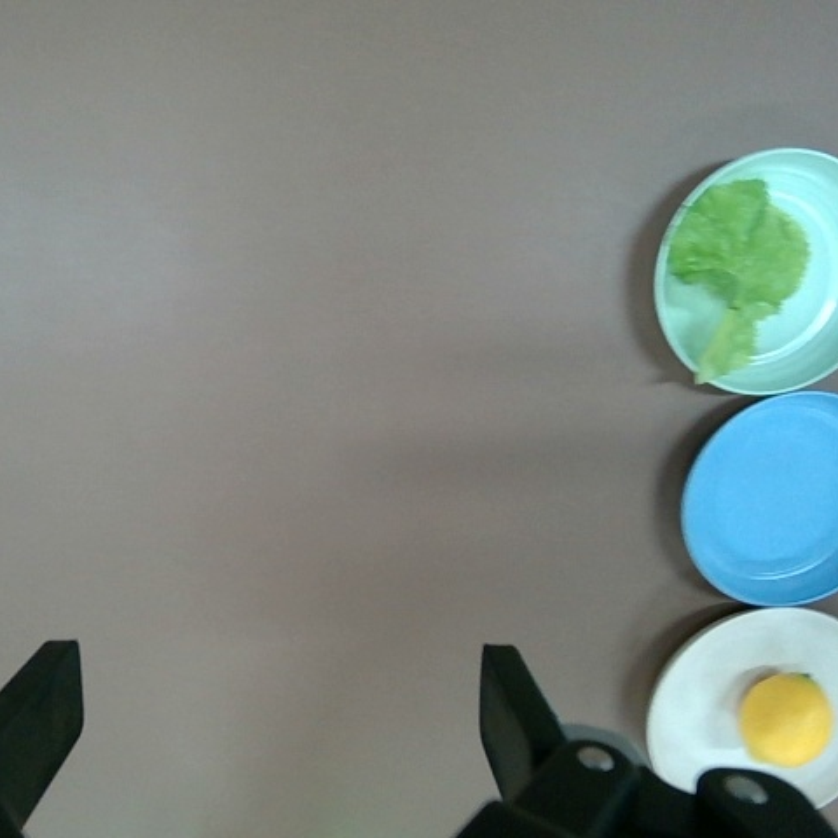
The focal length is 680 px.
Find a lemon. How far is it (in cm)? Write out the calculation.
Pixel: (786, 718)
Edge pixels: (786, 673), (786, 767)
Apparent span = 767 − 673 = 94 px
True span ≈ 8.3 cm
Distance = focal length × true span ÷ apparent span = 680 × 8.3 ÷ 94 = 60.0 cm
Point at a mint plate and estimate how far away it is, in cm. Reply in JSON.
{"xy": [837, 224], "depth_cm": 55.4}
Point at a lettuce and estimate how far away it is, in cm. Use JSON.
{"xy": [739, 257], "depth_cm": 55.1}
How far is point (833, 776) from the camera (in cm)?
66.8
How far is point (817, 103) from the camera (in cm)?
54.9
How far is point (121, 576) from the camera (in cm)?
61.4
